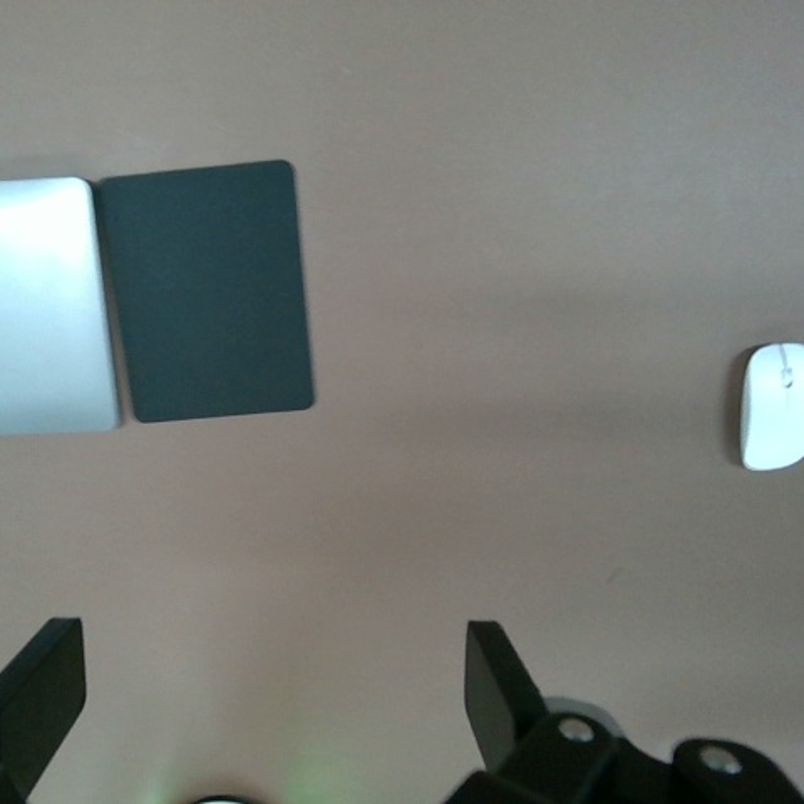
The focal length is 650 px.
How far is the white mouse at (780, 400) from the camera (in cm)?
58.2
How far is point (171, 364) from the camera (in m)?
0.56
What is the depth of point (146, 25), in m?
0.49
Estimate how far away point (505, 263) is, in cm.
53.9
